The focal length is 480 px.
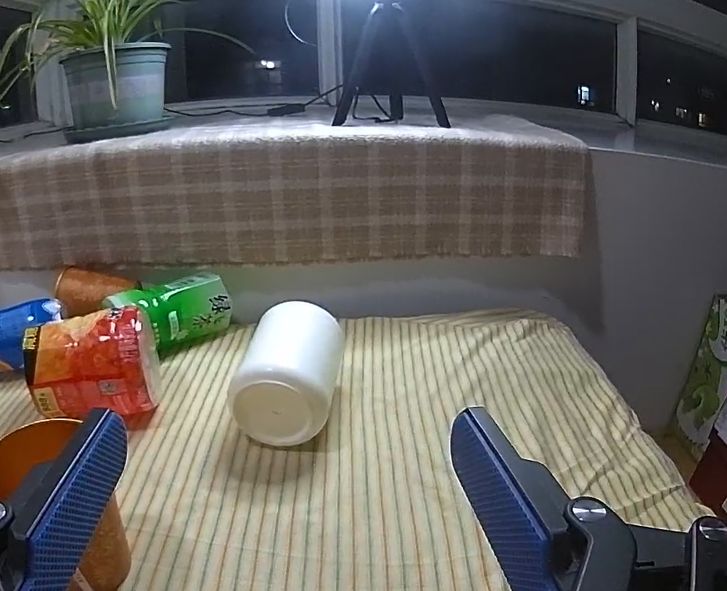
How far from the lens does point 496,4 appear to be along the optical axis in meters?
1.10

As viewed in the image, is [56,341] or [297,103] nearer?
[56,341]

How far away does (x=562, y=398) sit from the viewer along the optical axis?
37.4 cm

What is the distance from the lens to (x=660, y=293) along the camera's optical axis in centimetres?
57.2

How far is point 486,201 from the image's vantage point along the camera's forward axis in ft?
1.58

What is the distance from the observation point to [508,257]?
1.687 feet

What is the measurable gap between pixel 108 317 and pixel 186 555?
7.02 inches

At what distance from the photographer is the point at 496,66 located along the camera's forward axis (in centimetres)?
117.5

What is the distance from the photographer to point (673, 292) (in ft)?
1.89

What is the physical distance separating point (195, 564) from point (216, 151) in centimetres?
35.7

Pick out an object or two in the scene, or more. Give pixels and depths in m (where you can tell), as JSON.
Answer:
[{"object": "blue-orange can", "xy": [1, 346], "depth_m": 0.339}, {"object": "cup", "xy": [20, 458]}, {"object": "brown can", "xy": [86, 287], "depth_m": 0.423}, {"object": "white jar", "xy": [287, 381], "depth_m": 0.297}, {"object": "green can", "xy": [173, 310], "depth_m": 0.411}, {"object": "red-orange snack can", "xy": [91, 360], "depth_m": 0.294}]

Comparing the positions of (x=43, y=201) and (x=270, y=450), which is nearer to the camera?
(x=270, y=450)

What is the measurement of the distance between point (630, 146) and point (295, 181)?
121.4cm

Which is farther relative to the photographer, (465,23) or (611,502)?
(465,23)

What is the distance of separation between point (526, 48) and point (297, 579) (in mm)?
1342

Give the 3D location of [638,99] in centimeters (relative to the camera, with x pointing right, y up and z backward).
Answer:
(85.9, 57.3, -121.1)

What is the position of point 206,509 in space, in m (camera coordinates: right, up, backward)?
(-0.092, -0.132, -0.264)

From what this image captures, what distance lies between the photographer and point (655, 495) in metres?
0.26
